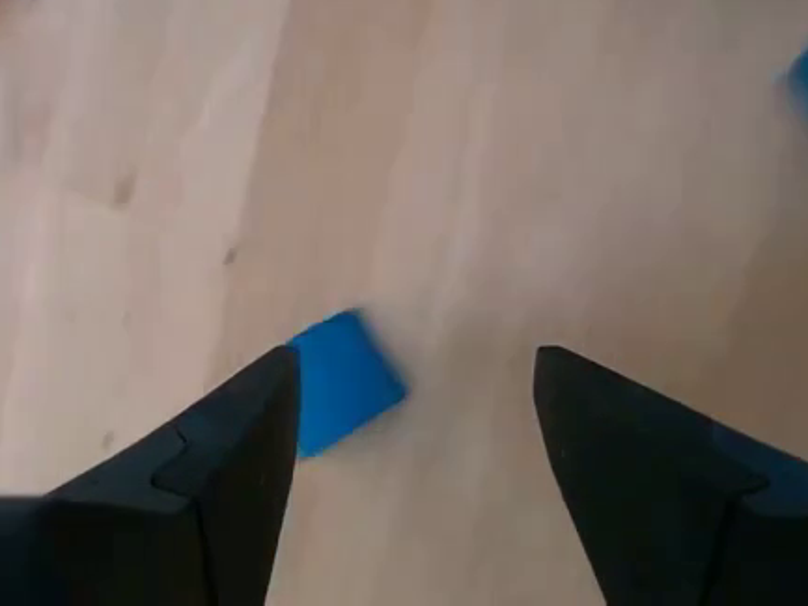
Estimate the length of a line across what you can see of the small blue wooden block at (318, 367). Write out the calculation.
Actual size ≈ 3.0 cm
Edge pixels: (297, 334), (357, 428)
Size in the image = √((357 − 297)² + (428 − 334)²) = 112 px
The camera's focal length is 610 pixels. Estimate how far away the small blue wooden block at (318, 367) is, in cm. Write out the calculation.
Distance from the camera = focal length × actual size ÷ size in the image = 610 × 3.0 ÷ 112 = 16.3 cm
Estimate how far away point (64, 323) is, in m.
0.224
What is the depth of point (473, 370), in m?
0.164
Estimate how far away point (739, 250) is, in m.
0.140
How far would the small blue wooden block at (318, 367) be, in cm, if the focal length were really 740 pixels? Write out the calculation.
Distance from the camera = focal length × actual size ÷ size in the image = 740 × 3.0 ÷ 112 = 19.8 cm
